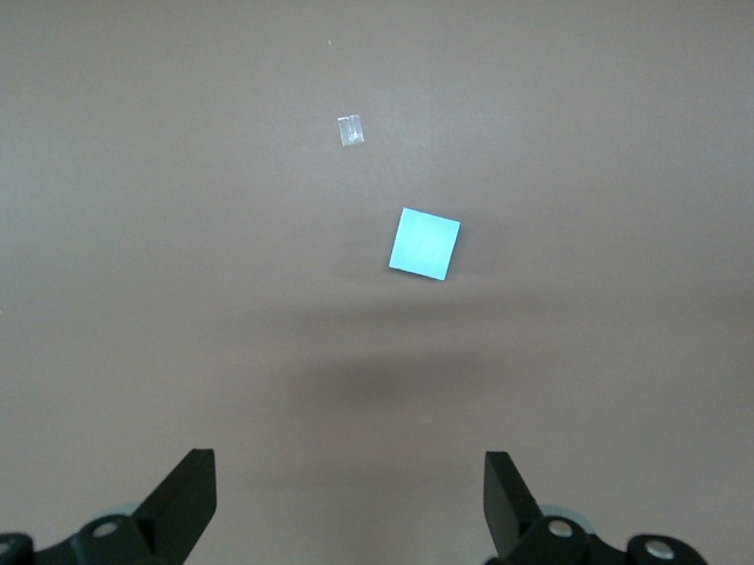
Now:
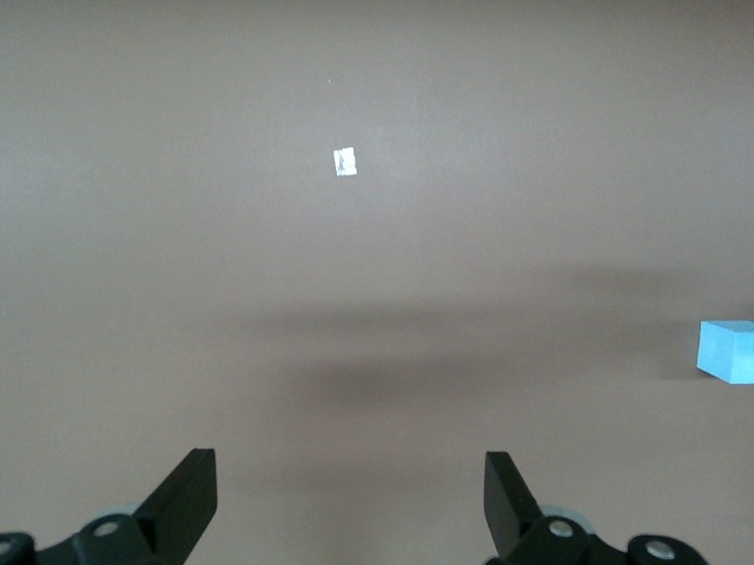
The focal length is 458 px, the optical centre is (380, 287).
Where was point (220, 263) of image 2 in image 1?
[222, 246]
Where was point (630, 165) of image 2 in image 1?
[667, 117]
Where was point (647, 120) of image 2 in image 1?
[685, 65]
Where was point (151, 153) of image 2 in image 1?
[142, 132]
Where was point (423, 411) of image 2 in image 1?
[446, 398]
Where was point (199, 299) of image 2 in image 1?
[202, 287]
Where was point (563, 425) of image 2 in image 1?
[599, 408]
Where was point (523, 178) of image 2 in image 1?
[547, 138]
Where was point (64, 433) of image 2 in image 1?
[69, 434]
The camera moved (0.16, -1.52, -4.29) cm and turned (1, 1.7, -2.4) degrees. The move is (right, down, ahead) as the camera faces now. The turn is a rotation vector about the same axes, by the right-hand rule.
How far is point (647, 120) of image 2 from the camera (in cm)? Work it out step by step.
Same point in image 1: (685, 65)
Lens distortion: small
With the camera's turn undone = (685, 65) rotated by (-1, -1.7, 2.4) degrees = (672, 91)
Shift in y = 91 - 120 = -29 px
Pixels from centre = 91 - 287 = -196 px
Depth = (focal length * move down - pixels from centre * move ahead) / shift = (458 * (-1.52) - (-196) * (-4.29)) / (-29) = (-696.16 - 840.84) / (-29) = -1537 / (-29) = 53.0 cm
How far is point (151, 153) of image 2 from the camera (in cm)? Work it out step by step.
Same point in image 1: (142, 132)
Lens distortion: small
With the camera's turn undone = (142, 132) rotated by (-1, -1.7, 2.4) degrees = (133, 128)
Shift in y = 128 - 153 = -25 px
Pixels from centre = 128 - 287 = -159 px
Depth = (focal length * move down - pixels from centre * move ahead) / shift = (458 * (-1.52) - (-159) * (-4.29)) / (-25) = (-696.16 - 682.11) / (-25) = -1378.27 / (-25) = 55.1 cm
